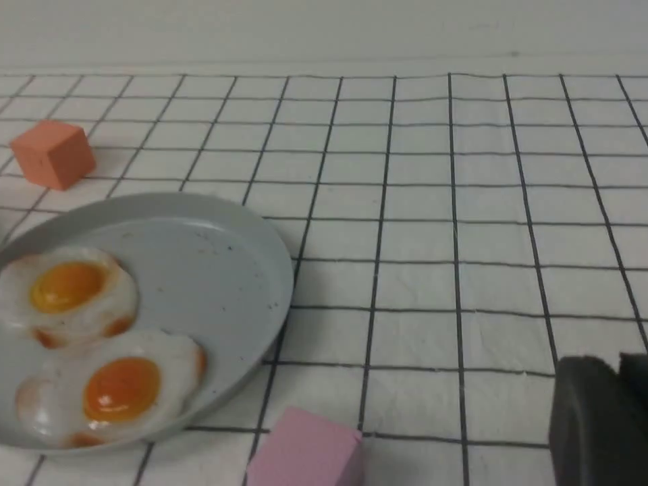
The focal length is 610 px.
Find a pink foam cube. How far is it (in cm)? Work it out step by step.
Pixel: (309, 454)
Edge pixels: (261, 446), (360, 446)
Apparent size = 360 - 261 = 99 px
Real size: about 3.9 cm
Depth = focal length * real size / apparent size = 610 * 3.9 / 99 = 24.0 cm
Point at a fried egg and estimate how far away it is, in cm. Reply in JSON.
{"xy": [66, 298], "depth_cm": 34.3}
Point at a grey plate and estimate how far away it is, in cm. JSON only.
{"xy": [204, 255], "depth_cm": 37.7}
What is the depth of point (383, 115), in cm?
49.5
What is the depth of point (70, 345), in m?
0.320
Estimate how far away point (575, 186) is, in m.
0.417
